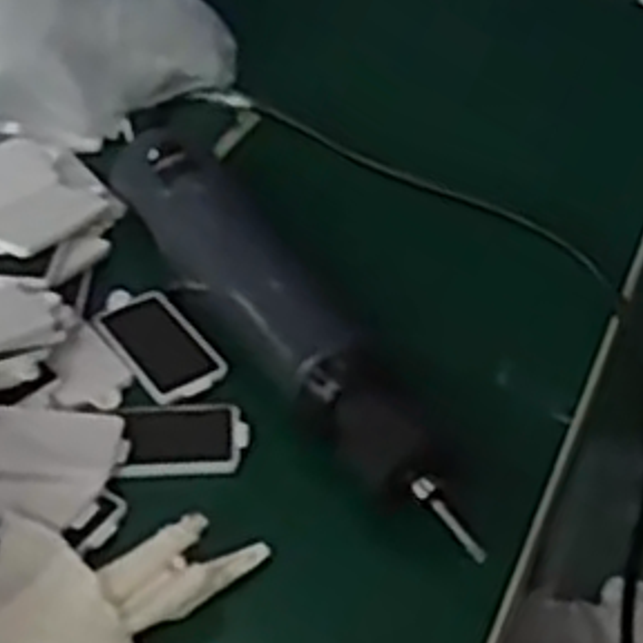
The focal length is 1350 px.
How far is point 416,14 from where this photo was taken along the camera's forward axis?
2.760ft

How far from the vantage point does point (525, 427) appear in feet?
1.759

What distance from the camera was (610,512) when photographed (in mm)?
1079

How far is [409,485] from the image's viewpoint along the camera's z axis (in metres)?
0.475

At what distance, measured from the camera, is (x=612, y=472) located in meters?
1.080

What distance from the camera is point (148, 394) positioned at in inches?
21.12

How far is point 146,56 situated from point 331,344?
9.86 inches

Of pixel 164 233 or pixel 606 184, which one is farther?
pixel 606 184

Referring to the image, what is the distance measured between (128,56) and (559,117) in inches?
11.62

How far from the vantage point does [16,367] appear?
52.3 cm

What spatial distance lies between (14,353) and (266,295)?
0.101 m

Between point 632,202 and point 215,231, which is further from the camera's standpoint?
point 632,202

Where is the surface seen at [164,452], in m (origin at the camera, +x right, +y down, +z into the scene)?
(-0.059, 0.049, 0.509)

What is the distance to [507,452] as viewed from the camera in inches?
20.61

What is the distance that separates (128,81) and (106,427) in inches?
9.53

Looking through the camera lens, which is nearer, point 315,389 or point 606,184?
point 315,389

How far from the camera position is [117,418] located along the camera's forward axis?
20.24 inches

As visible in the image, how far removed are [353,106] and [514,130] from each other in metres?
0.108

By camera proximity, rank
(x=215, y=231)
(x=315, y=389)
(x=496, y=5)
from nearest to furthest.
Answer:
1. (x=315, y=389)
2. (x=215, y=231)
3. (x=496, y=5)

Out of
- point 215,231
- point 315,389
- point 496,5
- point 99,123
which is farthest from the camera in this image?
point 496,5

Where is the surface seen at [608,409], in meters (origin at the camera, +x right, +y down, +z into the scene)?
(0.229, 0.070, 1.081)

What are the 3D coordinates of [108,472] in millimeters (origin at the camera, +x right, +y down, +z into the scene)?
(-78, 55, 499)

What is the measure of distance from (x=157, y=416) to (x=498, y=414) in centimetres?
13.4
